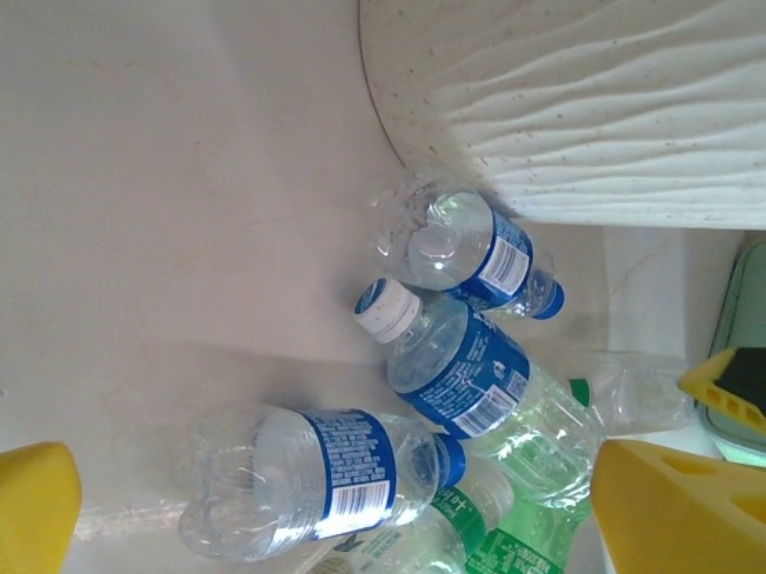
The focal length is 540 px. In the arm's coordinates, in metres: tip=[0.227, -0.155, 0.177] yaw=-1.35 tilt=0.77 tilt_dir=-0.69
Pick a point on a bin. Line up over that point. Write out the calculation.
Bin: at (572, 62)
Going straight down, the gripper lands at: (95, 355)
Gap right in the picture ~ 0.143 m
Gap up in the picture ~ 0.111 m
Picture right, in the arm's axes = (cos(yaw), sin(yaw)) = (cos(-1.35), sin(-1.35)) = (0.219, -0.976)
Picture up, in the arm's axes = (-sin(yaw), cos(yaw)) = (0.976, 0.219)
Move = gap right * picture right + gap up * picture up = 0.143 * (0.219, -0.976) + 0.111 * (0.976, 0.219) = (0.140, -0.115) m
Target = tip + move = (0.227, -0.155) + (0.140, -0.115) = (0.367, -0.270) m
Distance to move = sqrt(0.140**2 + (-0.115)**2) = 0.181 m
Lined up before moving (within 0.02 m)? 0.181 >= 0.02, so no
